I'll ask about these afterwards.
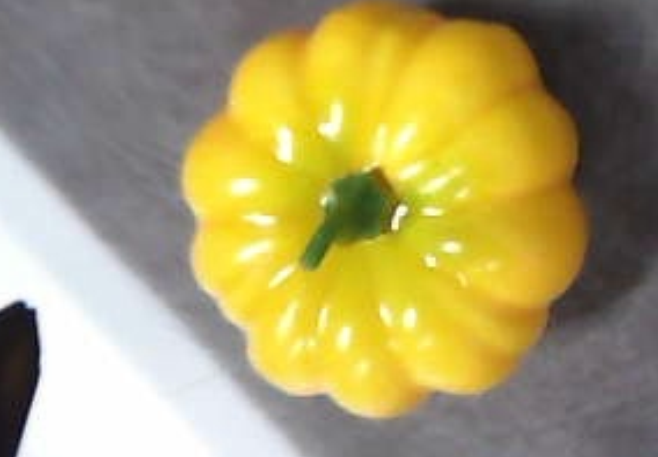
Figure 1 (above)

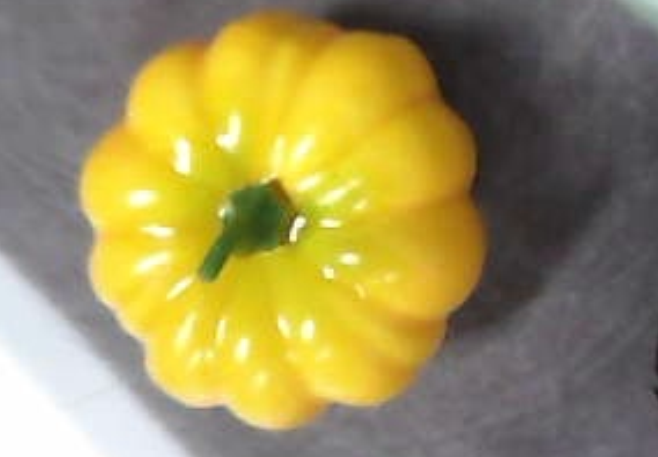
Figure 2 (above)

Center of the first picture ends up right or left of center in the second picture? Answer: left
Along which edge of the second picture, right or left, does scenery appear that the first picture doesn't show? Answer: right
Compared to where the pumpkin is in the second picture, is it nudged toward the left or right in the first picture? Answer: right
